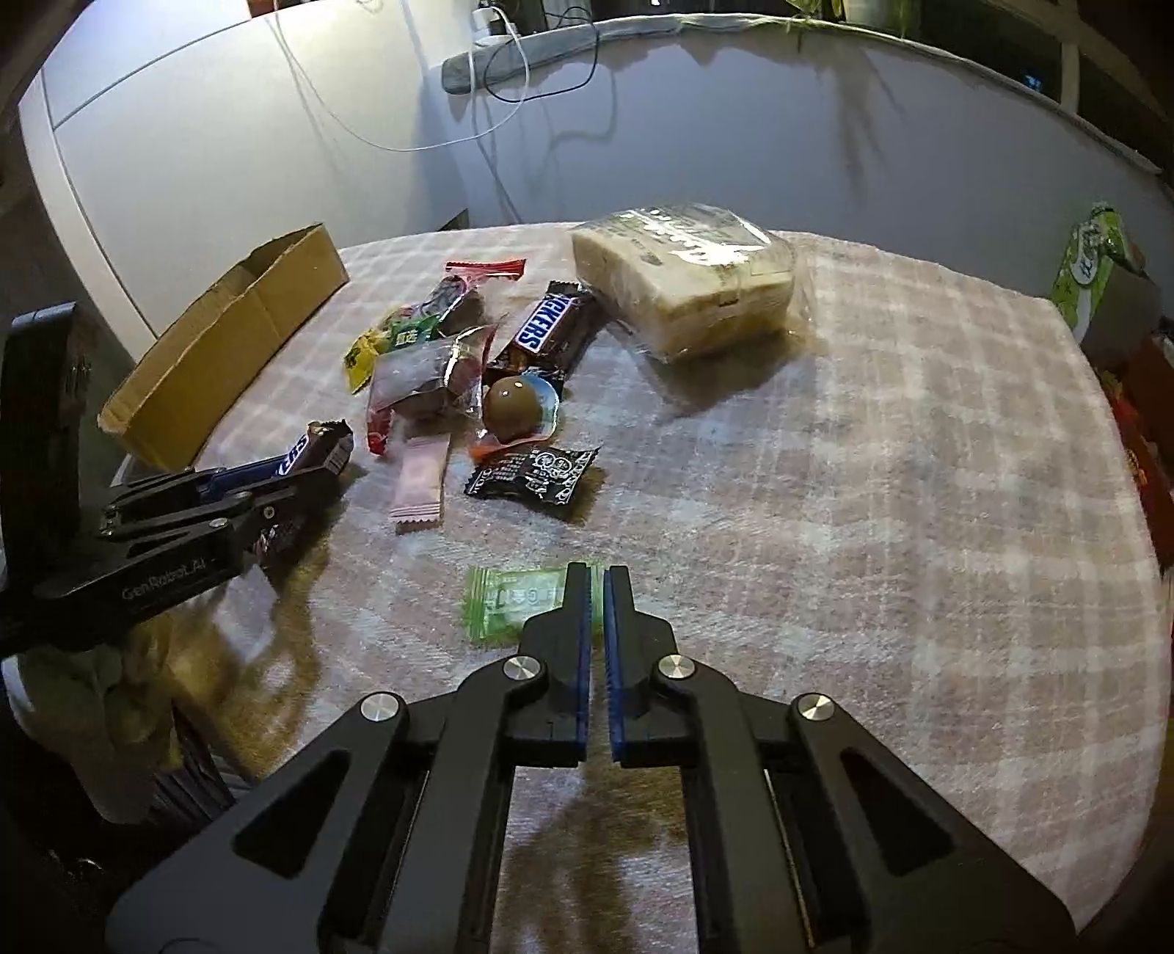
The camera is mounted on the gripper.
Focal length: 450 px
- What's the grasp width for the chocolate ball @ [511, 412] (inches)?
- 1 in.
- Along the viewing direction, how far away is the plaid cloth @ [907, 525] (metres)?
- 0.13 m.
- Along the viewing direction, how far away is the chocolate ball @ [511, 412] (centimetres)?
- 18 cm.
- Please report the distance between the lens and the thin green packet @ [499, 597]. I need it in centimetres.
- 14 cm.
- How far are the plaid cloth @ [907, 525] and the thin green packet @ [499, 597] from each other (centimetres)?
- 15 cm.
